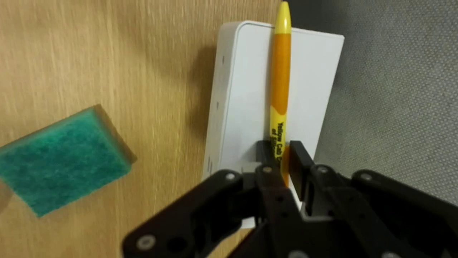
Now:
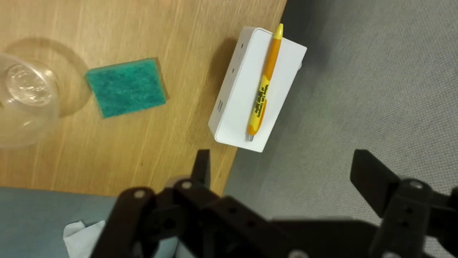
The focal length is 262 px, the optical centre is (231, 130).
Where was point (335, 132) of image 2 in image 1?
[413, 164]
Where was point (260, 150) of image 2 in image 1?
hidden
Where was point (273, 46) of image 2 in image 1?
[278, 49]
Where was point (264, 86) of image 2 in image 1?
[277, 126]
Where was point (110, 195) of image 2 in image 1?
out of view
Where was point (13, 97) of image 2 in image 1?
out of view
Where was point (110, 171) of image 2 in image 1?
out of view
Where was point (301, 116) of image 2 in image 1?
[344, 136]
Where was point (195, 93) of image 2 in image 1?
[175, 141]
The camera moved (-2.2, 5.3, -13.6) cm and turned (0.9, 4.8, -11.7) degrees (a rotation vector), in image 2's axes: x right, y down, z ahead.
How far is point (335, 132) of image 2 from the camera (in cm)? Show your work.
Same point in image 1: (413, 164)
Lens distortion: small
Without the rotation = (413, 164) rotated by (-0.9, -4.8, 11.7) degrees = (372, 199)
Shift in y = 199 - 132 = 67 px
Pixels from centre = 199 - 130 = 69 px
Depth = (focal length × move down - pixels from centre × move ahead) / shift = (262 × 5.3 - 69 × (-13.6)) / 67 = (1388.6 - (-938.4)) / 67 = 2327 / 67 = 34.7 cm
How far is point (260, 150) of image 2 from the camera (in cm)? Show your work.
Same point in image 1: hidden, so can't triangulate
Depth ≈ 33.6 cm
